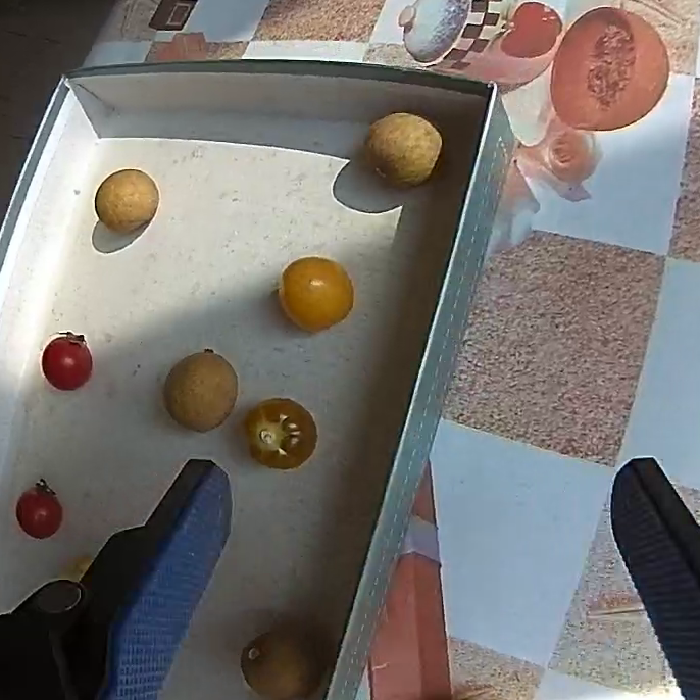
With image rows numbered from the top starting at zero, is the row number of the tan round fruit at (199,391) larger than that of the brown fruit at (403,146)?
Yes.

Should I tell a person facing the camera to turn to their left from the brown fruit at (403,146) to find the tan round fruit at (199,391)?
No.

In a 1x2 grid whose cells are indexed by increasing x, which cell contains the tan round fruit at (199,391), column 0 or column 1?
Column 0.

